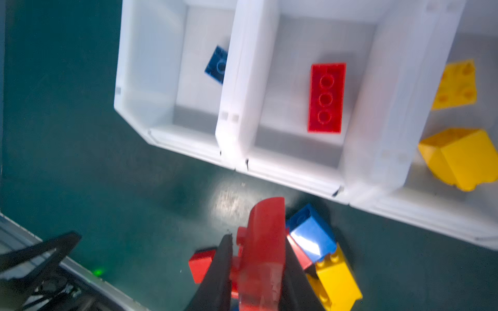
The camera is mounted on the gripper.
| the red oblong lego seen at (326, 98) depth | 17.6 cm |
| breadth of the red oblong lego seen at (326, 98) | 3.3 cm |
